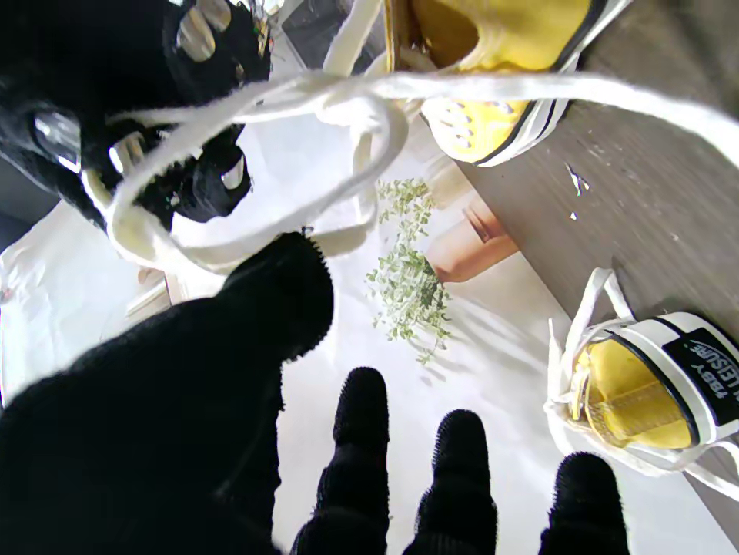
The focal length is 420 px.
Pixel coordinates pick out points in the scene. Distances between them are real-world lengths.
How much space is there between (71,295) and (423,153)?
2.525 ft

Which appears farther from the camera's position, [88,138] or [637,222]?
[637,222]

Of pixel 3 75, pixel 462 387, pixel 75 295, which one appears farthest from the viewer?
pixel 75 295

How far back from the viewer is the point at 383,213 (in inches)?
25.65

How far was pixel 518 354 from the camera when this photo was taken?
0.51m

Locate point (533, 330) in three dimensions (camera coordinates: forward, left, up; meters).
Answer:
(0.514, -0.195, -0.064)

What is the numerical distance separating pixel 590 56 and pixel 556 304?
387mm

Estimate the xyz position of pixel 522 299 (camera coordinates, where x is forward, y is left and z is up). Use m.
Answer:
(0.532, -0.187, -0.028)

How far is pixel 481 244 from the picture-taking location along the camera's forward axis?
22.54 inches

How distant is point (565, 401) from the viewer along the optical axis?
0.27 metres

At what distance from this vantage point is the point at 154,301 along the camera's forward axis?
2.454 feet

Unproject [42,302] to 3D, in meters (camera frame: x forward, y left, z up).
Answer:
(0.872, 0.724, -0.054)

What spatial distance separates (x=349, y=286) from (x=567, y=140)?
43.5 cm

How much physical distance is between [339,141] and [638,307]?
0.56 m

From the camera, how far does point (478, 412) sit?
1.669 feet

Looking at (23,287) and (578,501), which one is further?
(23,287)

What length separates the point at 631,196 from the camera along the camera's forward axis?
7.92 inches

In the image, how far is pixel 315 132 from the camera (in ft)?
2.44

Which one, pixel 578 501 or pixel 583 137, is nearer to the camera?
pixel 578 501

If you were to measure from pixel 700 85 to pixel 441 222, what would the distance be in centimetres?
48.5

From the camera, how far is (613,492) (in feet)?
0.36

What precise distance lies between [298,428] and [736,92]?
1.896 ft

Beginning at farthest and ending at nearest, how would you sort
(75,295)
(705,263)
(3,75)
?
(75,295), (705,263), (3,75)
